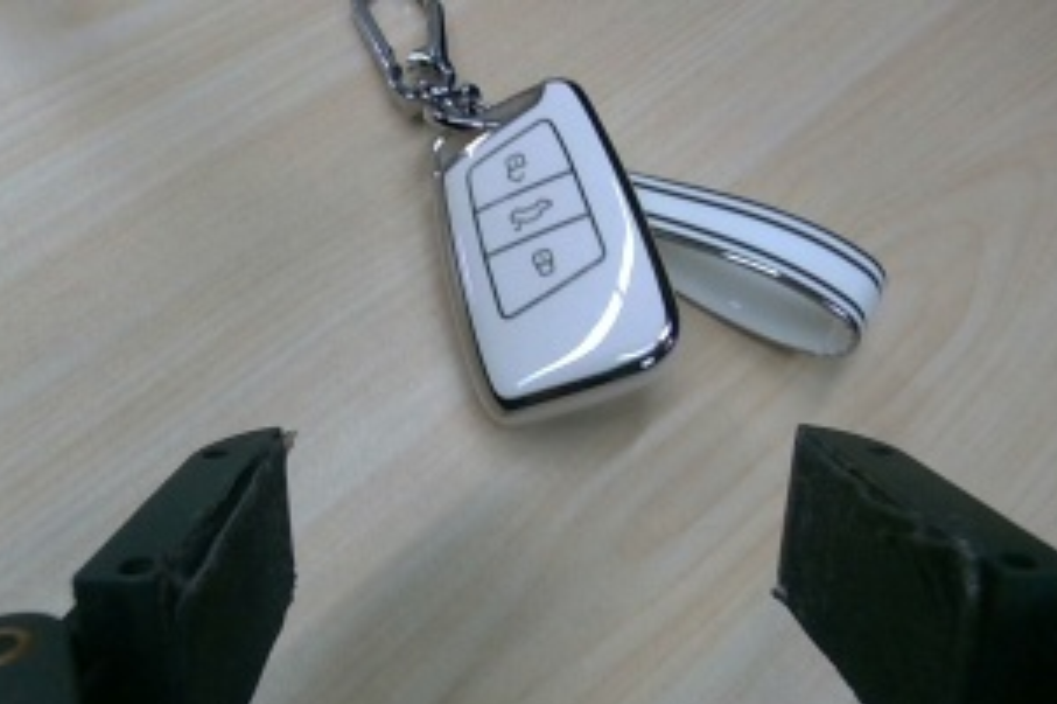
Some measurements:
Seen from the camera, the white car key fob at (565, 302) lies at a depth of 142 millimeters.
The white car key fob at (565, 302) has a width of 37 millimeters.
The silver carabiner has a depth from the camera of 175 millimeters.
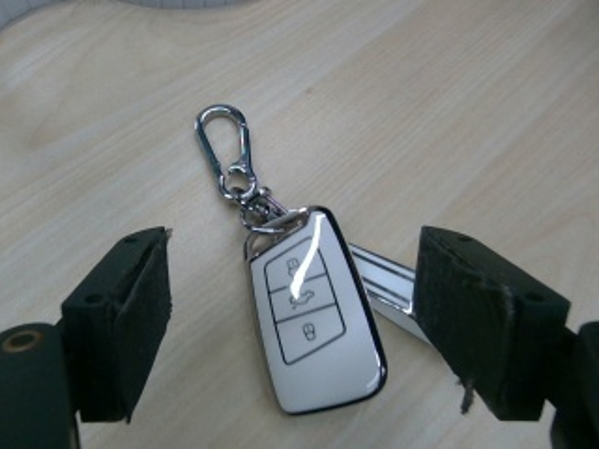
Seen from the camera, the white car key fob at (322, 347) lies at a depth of 131 millimeters.
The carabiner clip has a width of 18 millimeters.
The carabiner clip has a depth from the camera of 175 millimeters.
